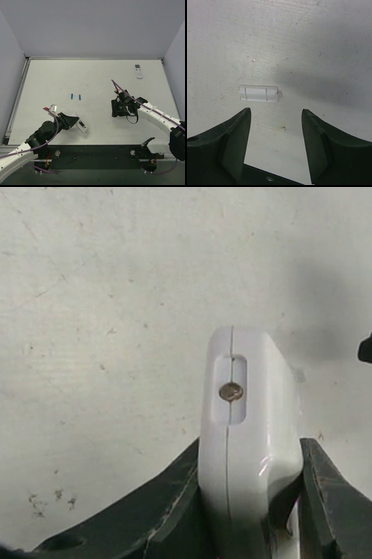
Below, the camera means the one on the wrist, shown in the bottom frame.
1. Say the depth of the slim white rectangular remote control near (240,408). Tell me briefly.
10.8 cm or so.
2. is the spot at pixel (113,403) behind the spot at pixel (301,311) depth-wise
No
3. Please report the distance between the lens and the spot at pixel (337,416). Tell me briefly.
43.3 cm from the camera.
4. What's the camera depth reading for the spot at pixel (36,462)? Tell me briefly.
Roughly 22.6 cm.
